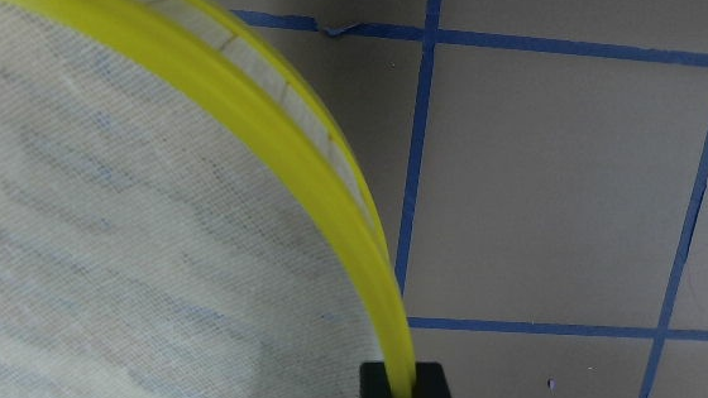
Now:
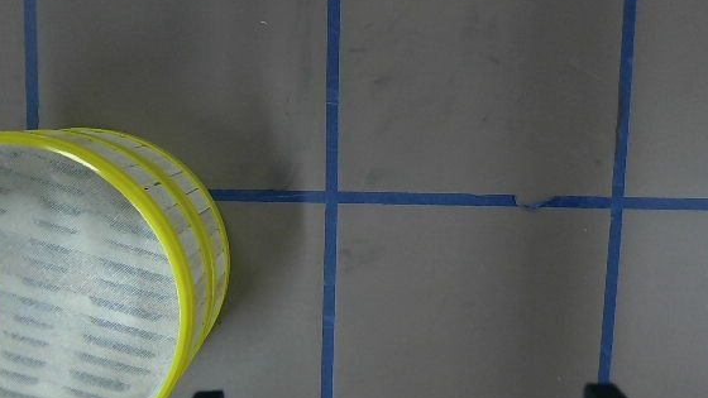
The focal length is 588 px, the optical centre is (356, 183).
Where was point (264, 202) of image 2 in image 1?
hidden
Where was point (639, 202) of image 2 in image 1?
[454, 36]
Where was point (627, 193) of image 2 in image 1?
[442, 25]
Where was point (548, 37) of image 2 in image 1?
out of view
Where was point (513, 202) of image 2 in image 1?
[313, 26]
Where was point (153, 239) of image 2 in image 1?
out of view
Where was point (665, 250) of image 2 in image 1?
[479, 93]
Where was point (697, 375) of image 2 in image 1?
[502, 229]
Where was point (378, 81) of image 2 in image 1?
out of view
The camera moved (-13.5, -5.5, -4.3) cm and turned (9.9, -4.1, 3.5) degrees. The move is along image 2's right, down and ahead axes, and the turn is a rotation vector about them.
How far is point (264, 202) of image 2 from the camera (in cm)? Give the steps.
Same point in image 1: hidden, so can't triangulate
Depth: about 49.0 cm
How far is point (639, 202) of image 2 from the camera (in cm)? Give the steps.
Same point in image 1: (454, 36)
Lens distortion: small
With the camera's turn undone = (454, 36) rotated by (-9.9, 4.1, -3.5) degrees = (488, 132)
Shift in x = 488 - 639 = -151 px
Pixels from centre = 488 - 356 = 132 px
Depth = (focal length * move right - pixels from centre * move ahead) / shift = (588 * (-13.5) - 132 * (-4.3)) / (-151) = (-7938 - (-567.6)) / (-151) = -7370.4 / (-151) = 48.8 cm
